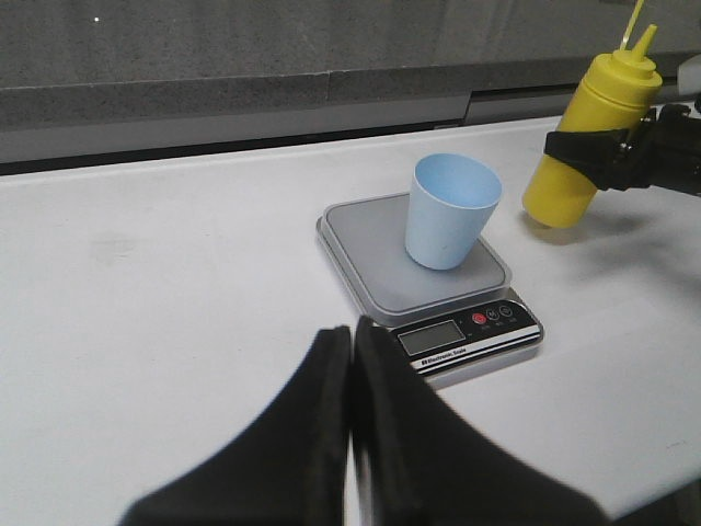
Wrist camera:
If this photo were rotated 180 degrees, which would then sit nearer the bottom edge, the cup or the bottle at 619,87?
the bottle
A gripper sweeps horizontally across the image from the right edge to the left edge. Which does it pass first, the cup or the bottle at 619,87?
the bottle
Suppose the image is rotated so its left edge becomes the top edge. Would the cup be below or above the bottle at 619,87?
above
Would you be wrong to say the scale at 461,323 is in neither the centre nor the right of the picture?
yes
